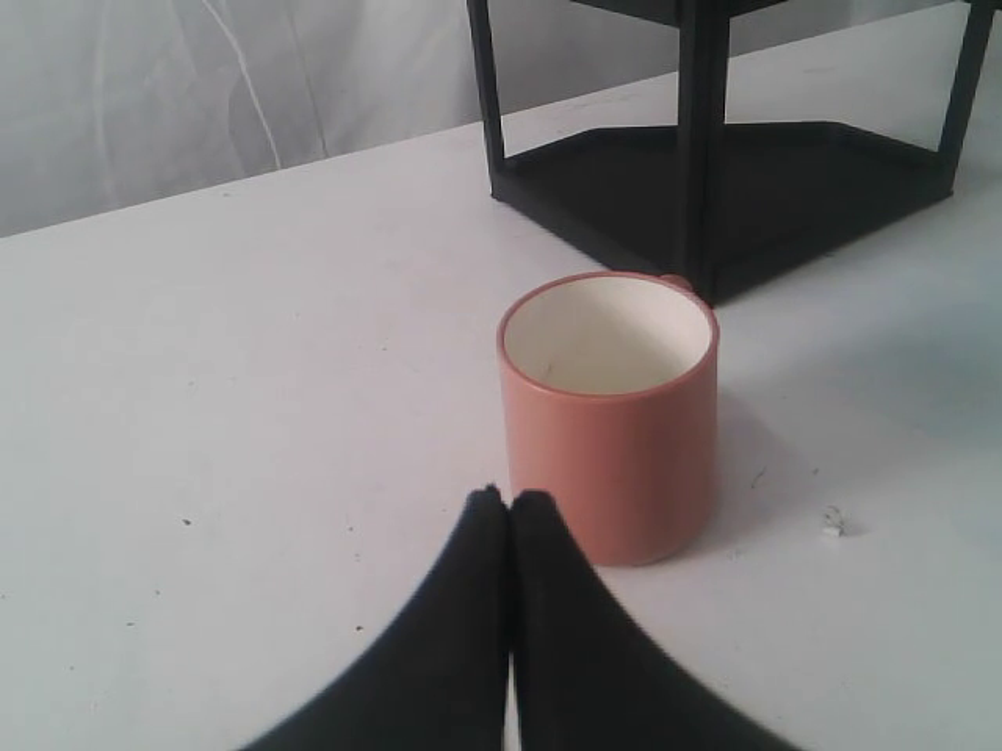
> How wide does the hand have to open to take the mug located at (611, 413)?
7.7 centimeters
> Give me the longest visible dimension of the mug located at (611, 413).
11.3 centimeters
